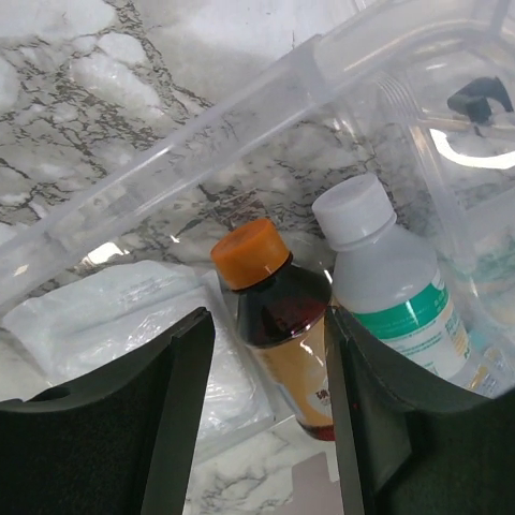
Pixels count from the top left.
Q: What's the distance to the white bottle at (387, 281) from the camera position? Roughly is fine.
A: Roughly 163 millimetres.
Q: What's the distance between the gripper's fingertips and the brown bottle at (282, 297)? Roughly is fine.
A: Close to 17 millimetres.
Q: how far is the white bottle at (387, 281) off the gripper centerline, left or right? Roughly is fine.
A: 46 millimetres to the right, more or less.
